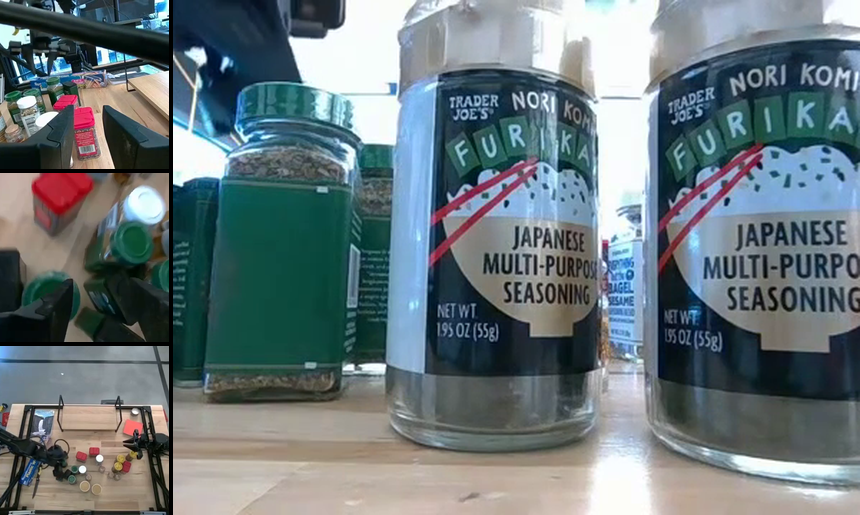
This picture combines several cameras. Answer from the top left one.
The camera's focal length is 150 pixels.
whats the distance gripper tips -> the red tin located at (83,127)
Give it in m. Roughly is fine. 0.17 m
